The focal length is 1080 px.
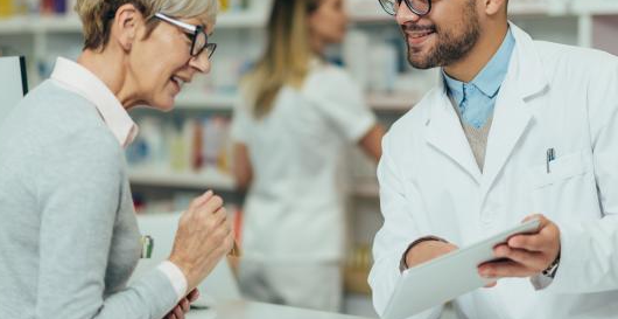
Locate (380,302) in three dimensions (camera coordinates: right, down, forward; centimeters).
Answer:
(15, 29, 221)

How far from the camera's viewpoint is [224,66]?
5307mm

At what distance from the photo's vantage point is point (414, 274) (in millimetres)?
1736

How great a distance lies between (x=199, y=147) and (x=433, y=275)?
12.2 feet

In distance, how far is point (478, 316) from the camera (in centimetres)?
225

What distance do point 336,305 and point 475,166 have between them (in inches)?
92.4

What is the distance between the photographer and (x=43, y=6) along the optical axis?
584cm

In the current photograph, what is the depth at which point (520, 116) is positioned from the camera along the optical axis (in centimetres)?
222

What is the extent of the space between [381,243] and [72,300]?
77 centimetres

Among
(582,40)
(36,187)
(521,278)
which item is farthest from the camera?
(582,40)

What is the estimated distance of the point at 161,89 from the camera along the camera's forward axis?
79.3 inches

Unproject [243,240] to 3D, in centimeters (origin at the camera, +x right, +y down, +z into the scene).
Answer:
(-29, 35, 467)

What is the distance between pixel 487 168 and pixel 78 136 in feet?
2.85

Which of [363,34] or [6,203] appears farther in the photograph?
[363,34]

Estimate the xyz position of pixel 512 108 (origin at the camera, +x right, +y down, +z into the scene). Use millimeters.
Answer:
(423, -107, 2240)

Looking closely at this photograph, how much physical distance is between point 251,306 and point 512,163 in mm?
729

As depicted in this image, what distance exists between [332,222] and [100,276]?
2.70 m

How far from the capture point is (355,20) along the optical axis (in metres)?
4.85

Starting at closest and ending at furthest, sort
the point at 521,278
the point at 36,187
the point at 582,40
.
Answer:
1. the point at 36,187
2. the point at 521,278
3. the point at 582,40

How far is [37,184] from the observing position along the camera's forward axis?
1754 mm

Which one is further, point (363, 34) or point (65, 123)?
point (363, 34)

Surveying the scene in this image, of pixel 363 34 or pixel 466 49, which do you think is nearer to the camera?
pixel 466 49

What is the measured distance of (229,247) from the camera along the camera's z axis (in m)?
2.01
